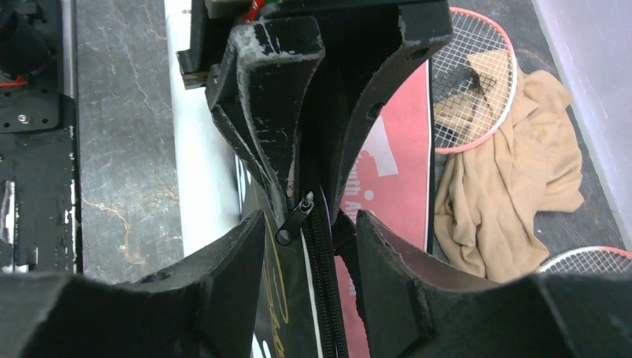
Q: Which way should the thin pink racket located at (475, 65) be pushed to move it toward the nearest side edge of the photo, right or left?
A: right
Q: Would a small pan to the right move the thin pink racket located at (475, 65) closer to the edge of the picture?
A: no
